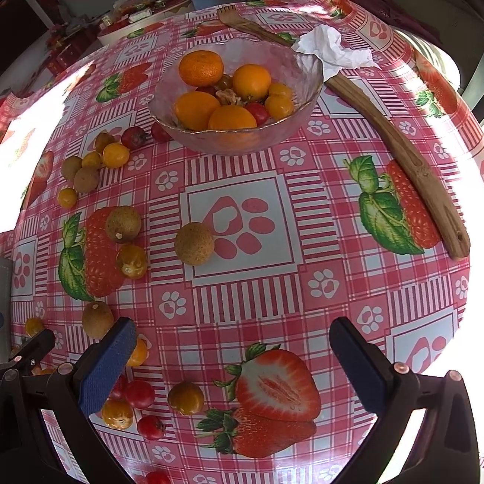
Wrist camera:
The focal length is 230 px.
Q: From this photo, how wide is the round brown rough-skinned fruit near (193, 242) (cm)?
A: The real-world width of the round brown rough-skinned fruit near (193, 242) is close to 2.3 cm.
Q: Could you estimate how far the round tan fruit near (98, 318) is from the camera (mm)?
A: From the lens, the round tan fruit near (98, 318) is about 131 mm away.
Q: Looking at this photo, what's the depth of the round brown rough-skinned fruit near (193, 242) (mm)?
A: The camera is separated from the round brown rough-skinned fruit near (193, 242) by 127 mm.
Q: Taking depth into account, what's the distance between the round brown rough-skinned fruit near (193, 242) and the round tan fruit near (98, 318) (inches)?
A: The segment joining the round brown rough-skinned fruit near (193, 242) and the round tan fruit near (98, 318) has a length of 3.3 in.
